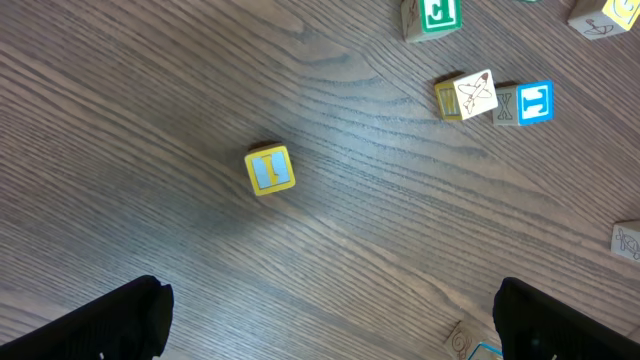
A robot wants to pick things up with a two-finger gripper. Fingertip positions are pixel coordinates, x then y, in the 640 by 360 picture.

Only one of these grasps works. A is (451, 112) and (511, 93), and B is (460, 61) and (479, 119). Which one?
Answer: B

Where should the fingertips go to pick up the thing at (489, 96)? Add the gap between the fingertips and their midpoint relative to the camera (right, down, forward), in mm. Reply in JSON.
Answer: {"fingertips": [[449, 46], [462, 144]], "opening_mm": 78, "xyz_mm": [108, -68, 260]}

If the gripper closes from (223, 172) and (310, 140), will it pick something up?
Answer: Yes

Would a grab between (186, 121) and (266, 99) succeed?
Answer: No

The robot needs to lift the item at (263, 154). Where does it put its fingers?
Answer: [[237, 175], [303, 155]]

